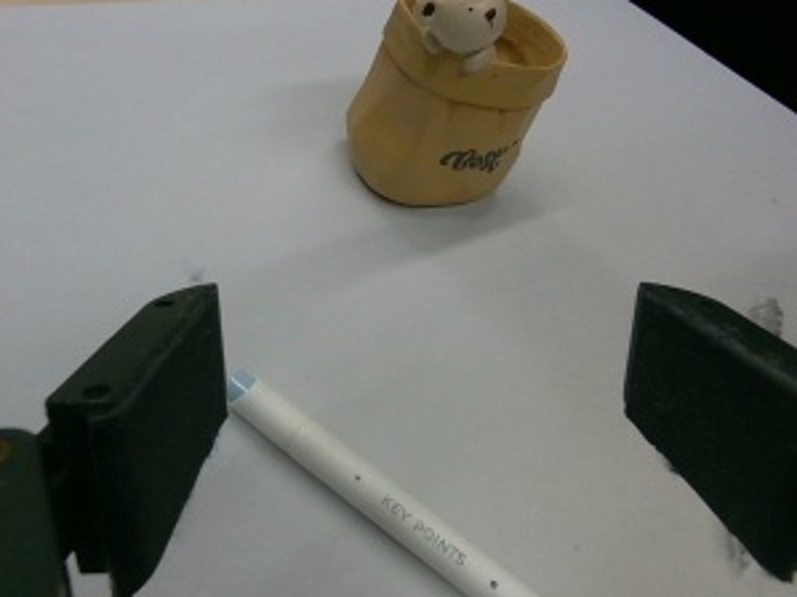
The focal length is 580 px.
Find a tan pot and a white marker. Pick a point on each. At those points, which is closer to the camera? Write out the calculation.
Tan pot: pixel (438, 121), depth ≈ 23.8 cm
White marker: pixel (374, 497), depth ≈ 16.9 cm
Comparison: 16.9 < 23.8
Answer: white marker
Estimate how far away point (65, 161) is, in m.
0.240
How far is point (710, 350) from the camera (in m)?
0.079
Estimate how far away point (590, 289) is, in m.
0.270
